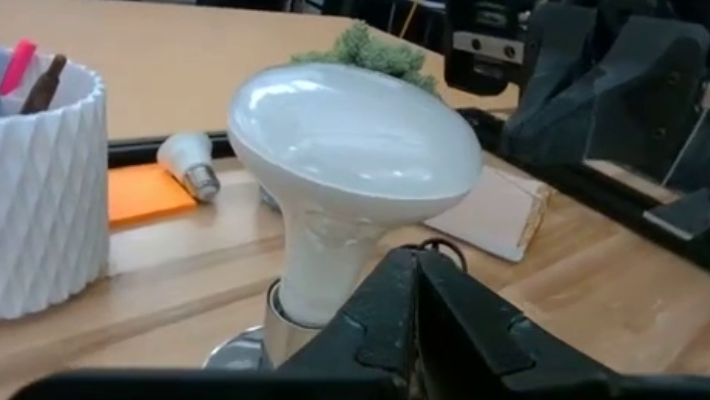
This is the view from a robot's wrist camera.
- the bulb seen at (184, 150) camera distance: 16.6 in
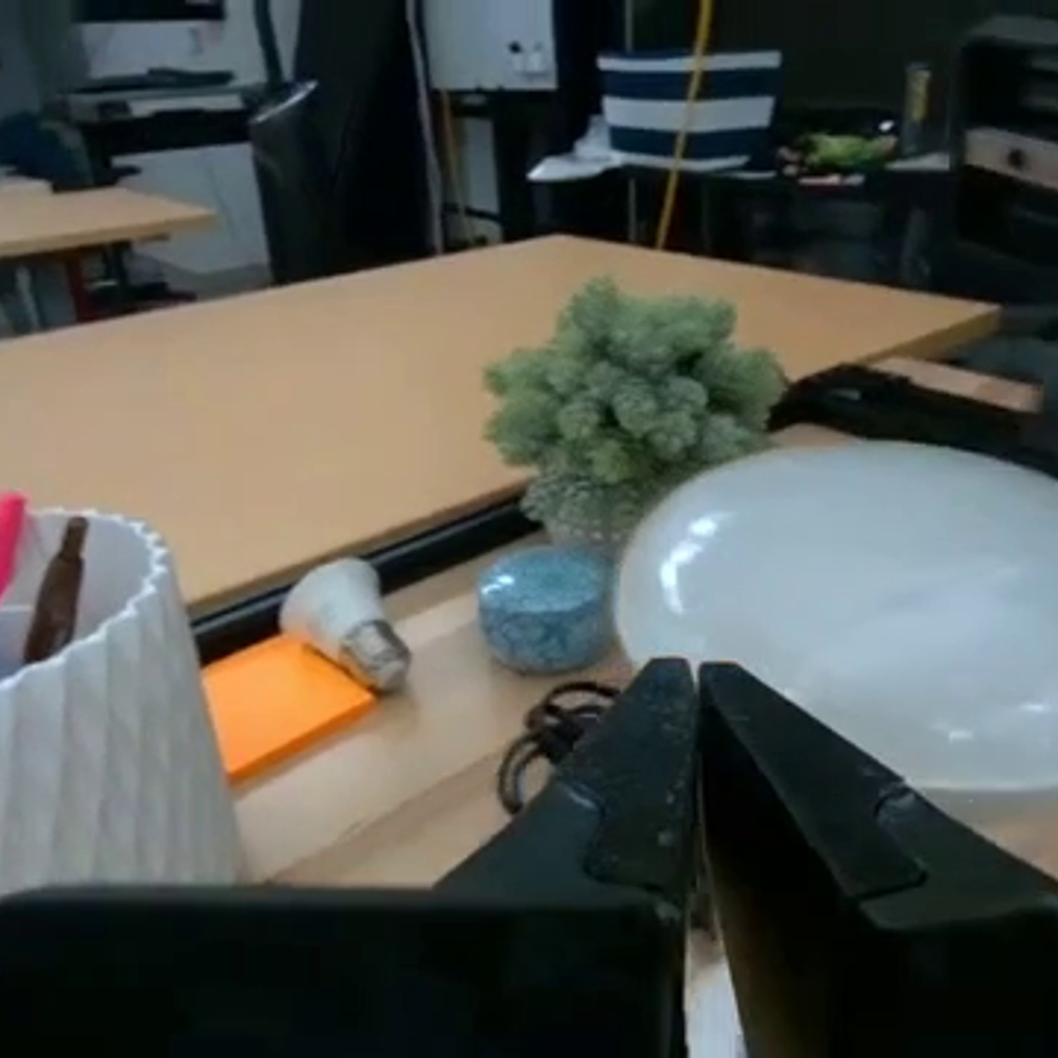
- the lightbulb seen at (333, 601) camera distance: 16.8 in
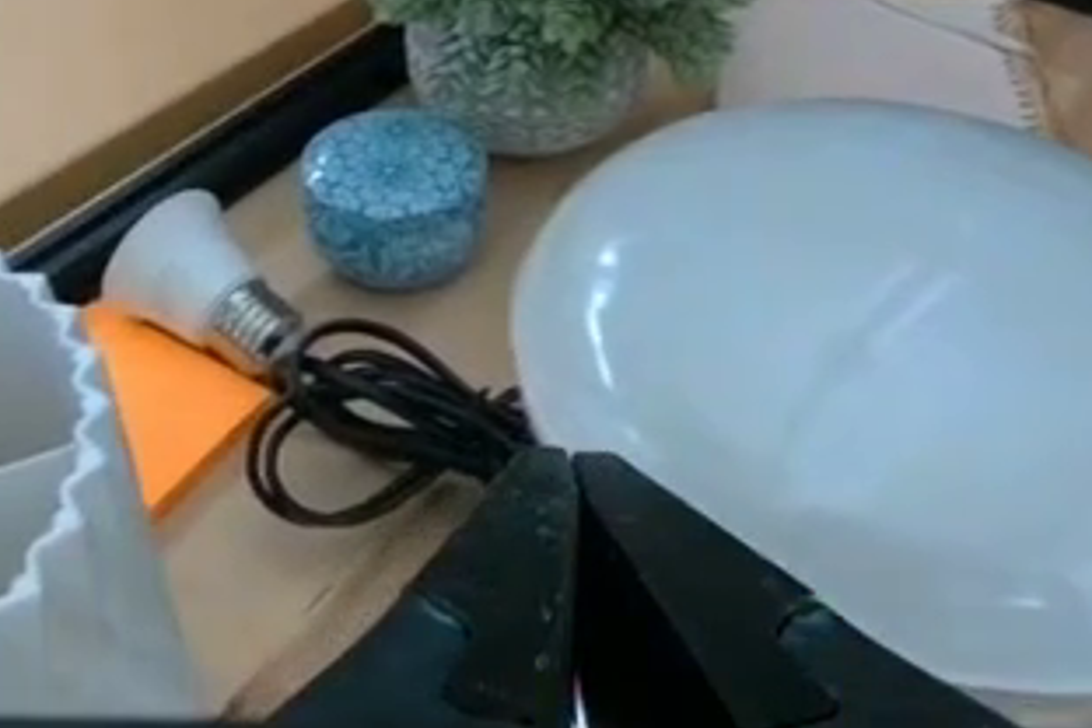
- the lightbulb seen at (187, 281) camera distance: 13.5 in
